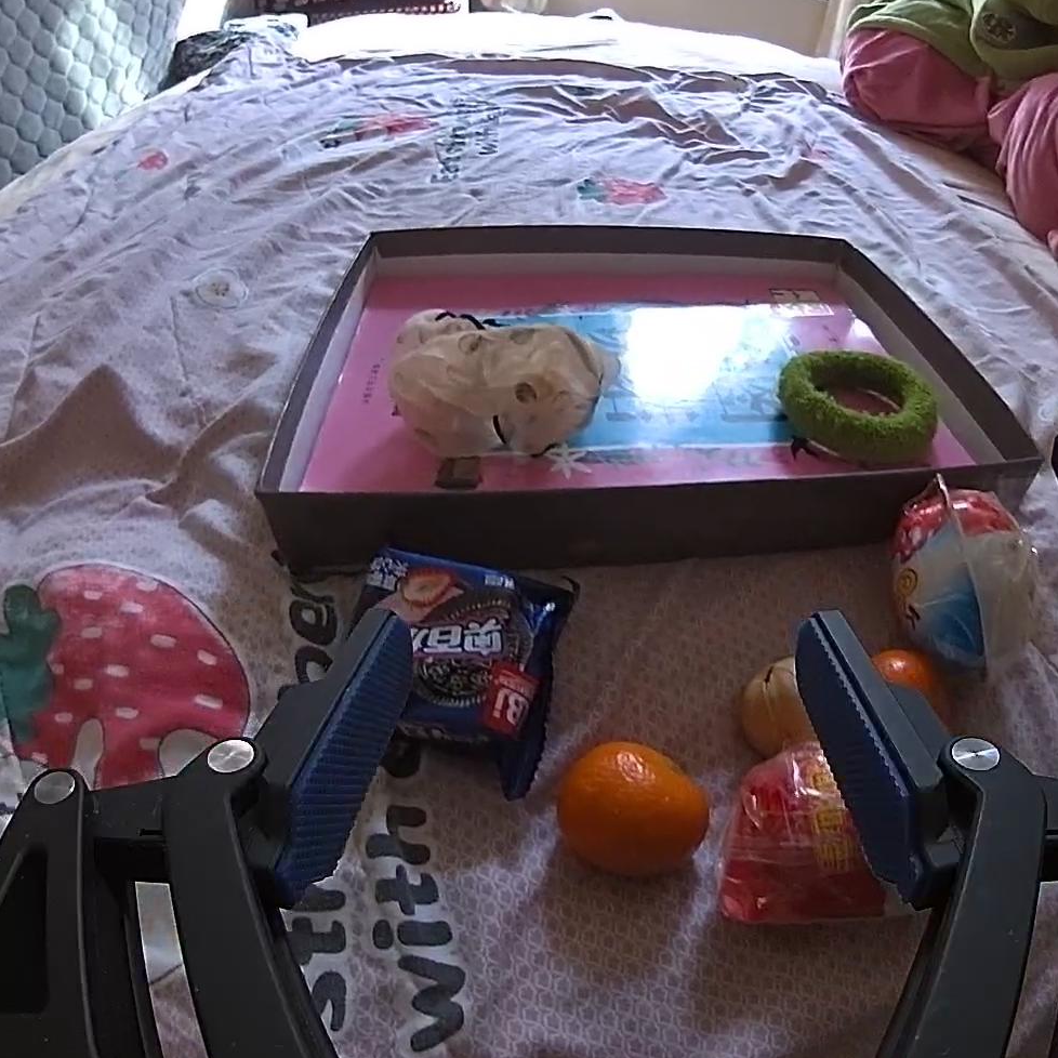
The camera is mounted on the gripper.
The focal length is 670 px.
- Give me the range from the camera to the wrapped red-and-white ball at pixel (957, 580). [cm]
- 18 centimeters
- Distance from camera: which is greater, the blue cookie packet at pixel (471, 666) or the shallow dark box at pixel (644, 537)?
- the shallow dark box
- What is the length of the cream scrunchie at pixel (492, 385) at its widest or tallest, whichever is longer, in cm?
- 7 centimeters
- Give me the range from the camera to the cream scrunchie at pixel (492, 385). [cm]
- 22 centimeters
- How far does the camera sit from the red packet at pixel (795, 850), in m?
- 0.13 meters
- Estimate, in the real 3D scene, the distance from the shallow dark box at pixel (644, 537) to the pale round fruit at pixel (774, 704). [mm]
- 73 millimeters
